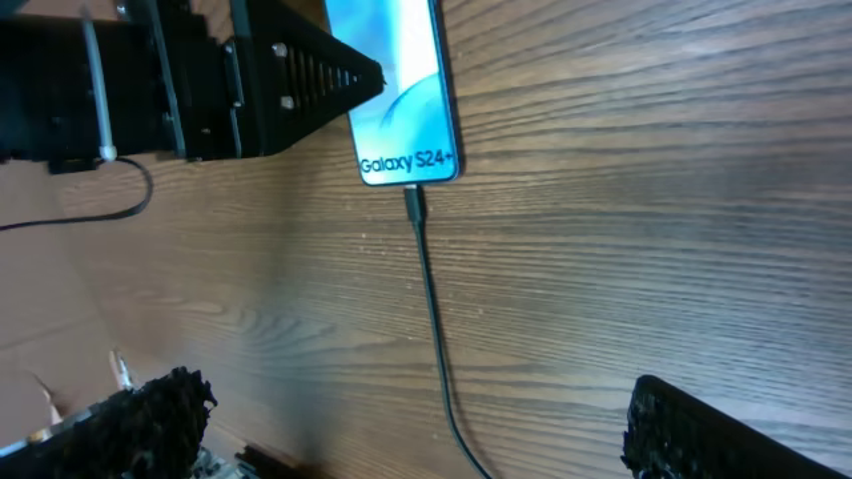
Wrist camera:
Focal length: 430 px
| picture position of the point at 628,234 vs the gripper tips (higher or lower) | higher |
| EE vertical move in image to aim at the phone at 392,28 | up |
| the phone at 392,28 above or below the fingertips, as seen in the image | above |
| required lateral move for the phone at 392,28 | left |
